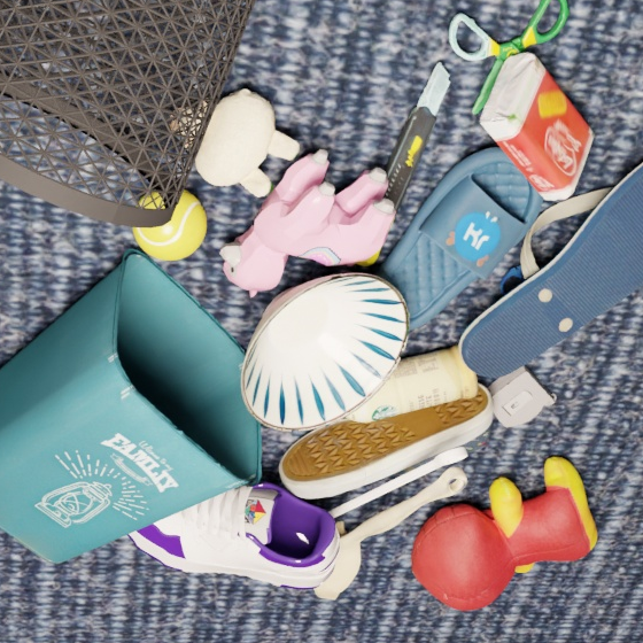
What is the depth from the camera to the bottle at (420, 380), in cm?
107.1
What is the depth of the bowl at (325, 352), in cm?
99.3
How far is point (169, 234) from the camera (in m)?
0.894
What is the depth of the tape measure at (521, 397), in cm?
112.6
